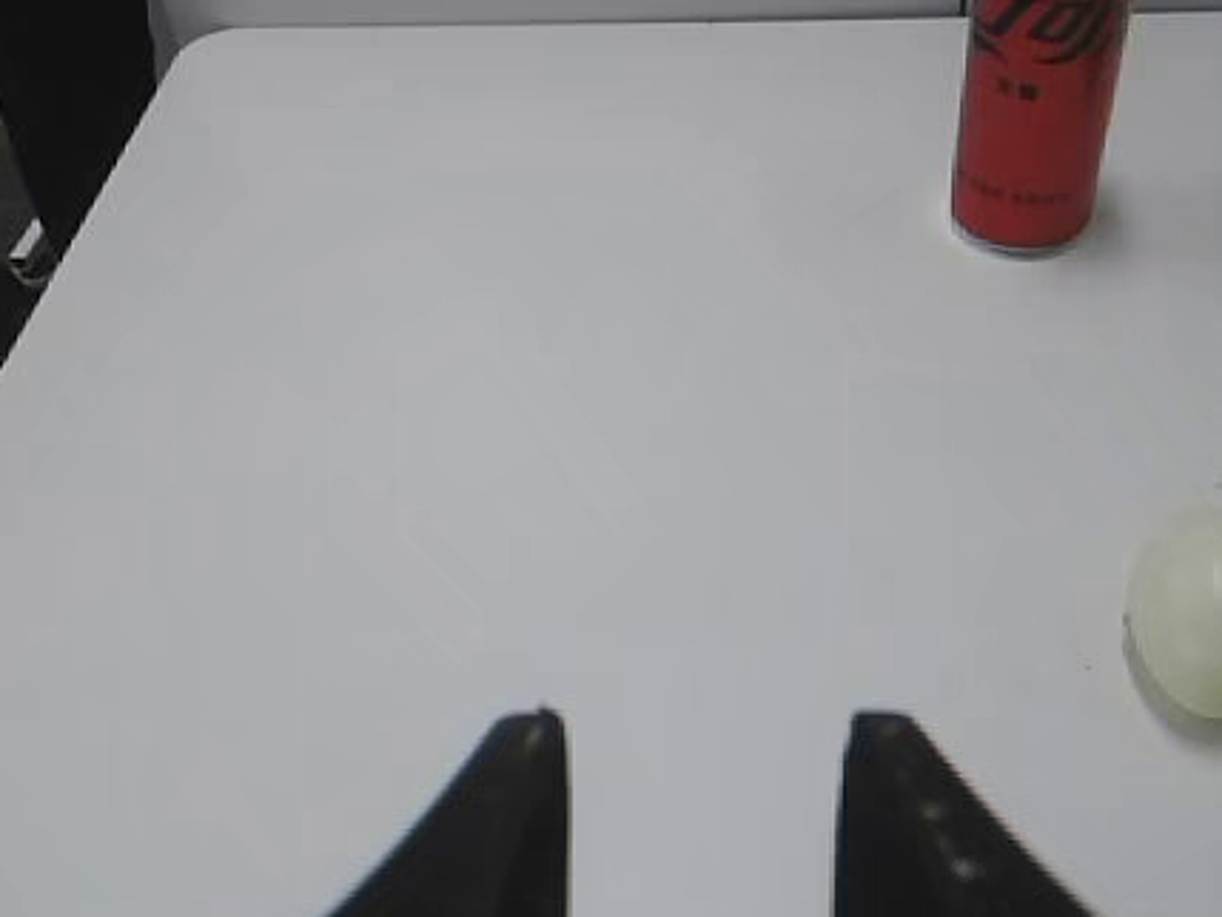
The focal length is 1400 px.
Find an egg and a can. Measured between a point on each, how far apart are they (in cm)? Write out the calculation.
Egg: at (1214, 613), depth: about 35.5 cm
Can: at (1058, 46), depth: about 46.7 cm
Gap in the image plane: about 17.5 cm
Depth gap = 46.7 - 35.5 = 11.2 cm
Distance = sqrt(gap in the image plane^2 + depth gap^2) = sqrt(17.5^2 + 11.2^2) = 20.8 cm
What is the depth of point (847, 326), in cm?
50.0
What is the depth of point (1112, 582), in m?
0.410
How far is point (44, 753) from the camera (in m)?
0.405
